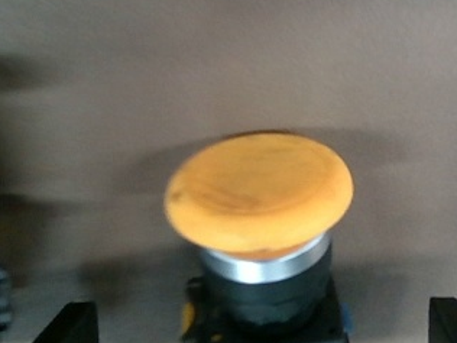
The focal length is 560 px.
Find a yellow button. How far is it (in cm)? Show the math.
Pixel: (258, 194)
Edges: (165, 196), (352, 196)
Span in the image = 352 - 165 = 187 px
Real span ~ 3.8 cm
Distance from the camera = focal length * real span / span in the image = 560 * 3.8 / 187 = 11.4 cm
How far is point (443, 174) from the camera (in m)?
0.144
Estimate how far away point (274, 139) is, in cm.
12.9
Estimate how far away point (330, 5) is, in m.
0.125
